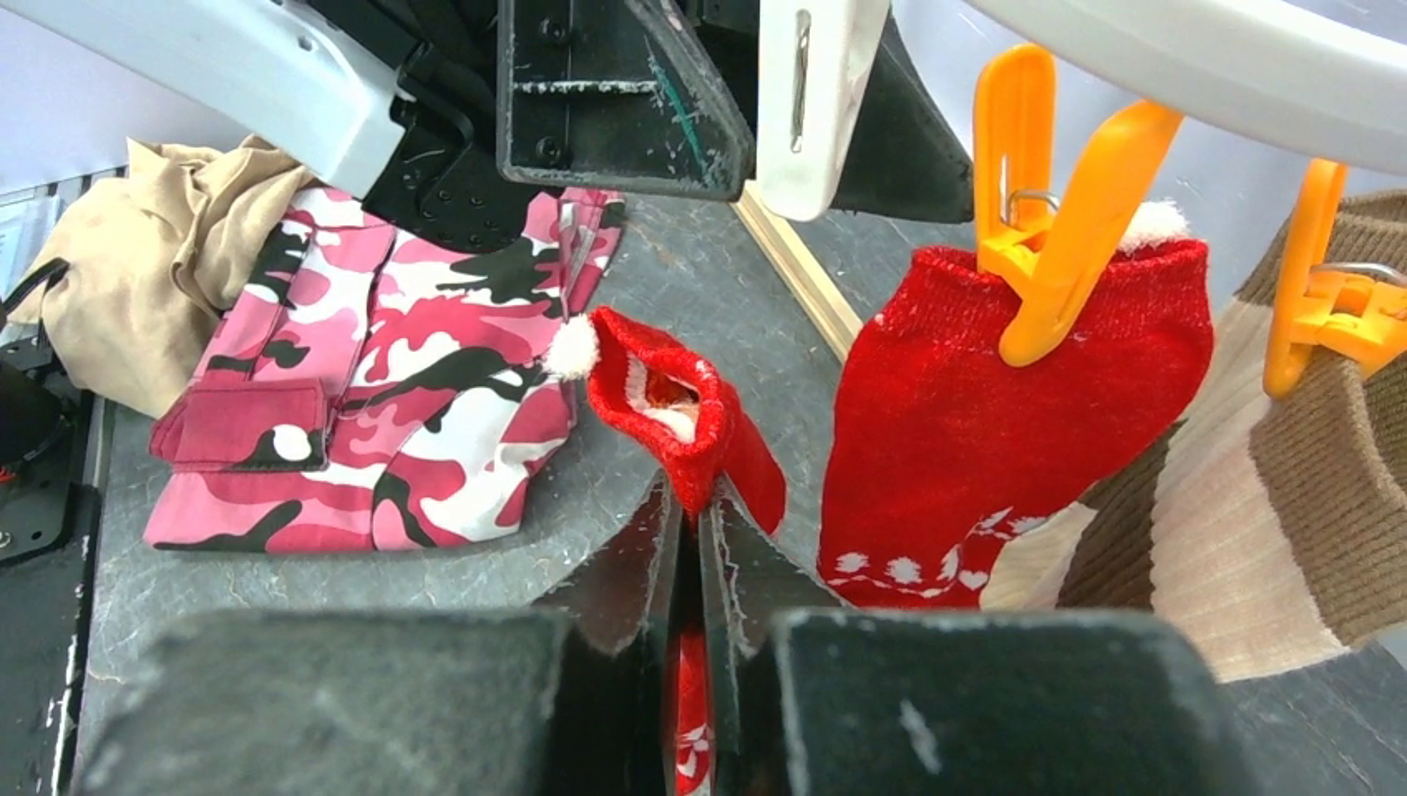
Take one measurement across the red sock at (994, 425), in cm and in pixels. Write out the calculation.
True size ≈ 7.5 cm
Edges: (835, 431), (1173, 419)
Size in the image = √((1173 - 835)² + (431 - 419)²) = 338 px
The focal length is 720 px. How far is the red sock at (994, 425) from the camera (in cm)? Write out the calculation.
Distance from the camera = focal length × true size / size in the image = 720 × 7.5 / 338 = 16.0 cm
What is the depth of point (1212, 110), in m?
0.088
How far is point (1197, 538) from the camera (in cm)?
16.7
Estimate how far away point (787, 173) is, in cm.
14.0
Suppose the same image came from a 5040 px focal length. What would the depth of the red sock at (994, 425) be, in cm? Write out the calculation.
Distance from the camera = focal length × true size / size in the image = 5040 × 7.5 / 338 = 111.8 cm
